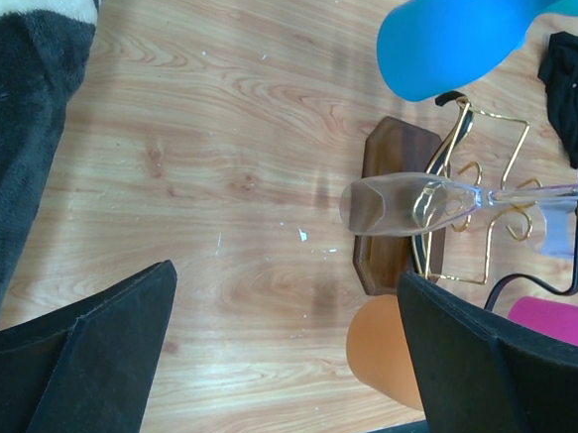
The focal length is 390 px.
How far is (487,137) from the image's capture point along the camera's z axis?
22.51 inches

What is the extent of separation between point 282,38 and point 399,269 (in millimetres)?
295

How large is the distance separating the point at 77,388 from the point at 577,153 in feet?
2.615

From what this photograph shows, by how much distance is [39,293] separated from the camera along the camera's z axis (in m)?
0.303

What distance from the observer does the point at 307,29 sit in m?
0.434

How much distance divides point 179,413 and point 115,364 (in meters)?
0.294

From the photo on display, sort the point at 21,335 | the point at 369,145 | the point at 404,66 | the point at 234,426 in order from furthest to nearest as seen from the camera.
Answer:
the point at 369,145 > the point at 234,426 > the point at 404,66 > the point at 21,335

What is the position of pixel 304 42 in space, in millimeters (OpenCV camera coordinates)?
(17, -192, 431)

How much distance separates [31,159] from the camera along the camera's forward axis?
0.201 metres

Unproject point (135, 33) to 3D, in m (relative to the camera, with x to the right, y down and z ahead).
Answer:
(-0.138, -0.164, 0.347)

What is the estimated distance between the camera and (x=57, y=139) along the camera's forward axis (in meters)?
0.223

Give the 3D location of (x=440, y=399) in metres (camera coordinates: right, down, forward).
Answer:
(0.042, 0.051, 0.105)

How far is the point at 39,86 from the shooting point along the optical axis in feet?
0.608

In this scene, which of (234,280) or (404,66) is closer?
(404,66)

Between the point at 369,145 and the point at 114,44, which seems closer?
the point at 114,44

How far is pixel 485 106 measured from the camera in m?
0.574

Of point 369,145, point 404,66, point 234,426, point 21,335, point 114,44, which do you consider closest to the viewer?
point 21,335

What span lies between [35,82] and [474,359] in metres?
0.210

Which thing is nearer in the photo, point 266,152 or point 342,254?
point 266,152

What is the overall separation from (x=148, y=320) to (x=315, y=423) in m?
0.360

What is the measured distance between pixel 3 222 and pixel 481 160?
1.870 ft

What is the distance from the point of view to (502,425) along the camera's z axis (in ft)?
0.247

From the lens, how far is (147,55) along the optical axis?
351mm
